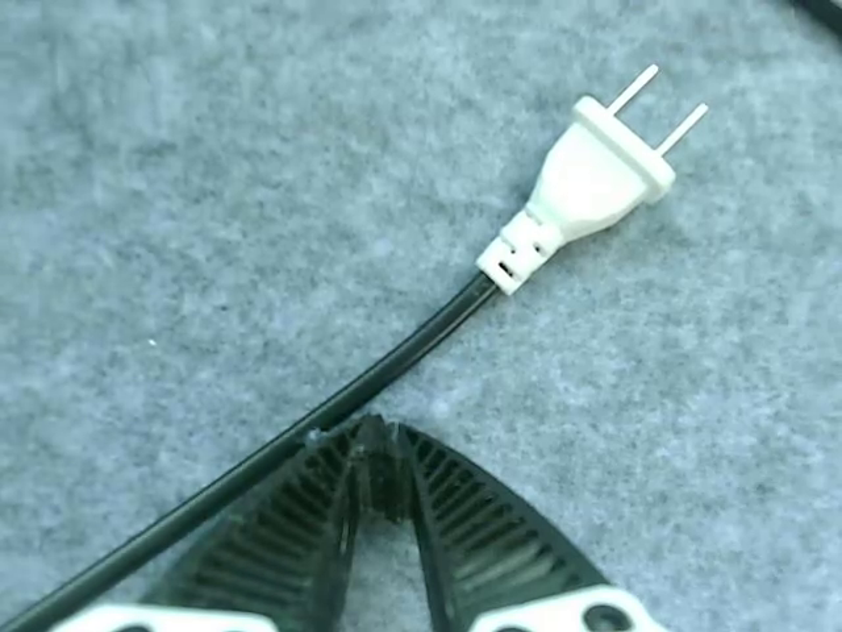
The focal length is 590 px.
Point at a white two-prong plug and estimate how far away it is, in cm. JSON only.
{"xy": [600, 171], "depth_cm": 11.5}
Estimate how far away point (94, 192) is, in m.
0.12
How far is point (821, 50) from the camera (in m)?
0.13
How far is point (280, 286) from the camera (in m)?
0.12
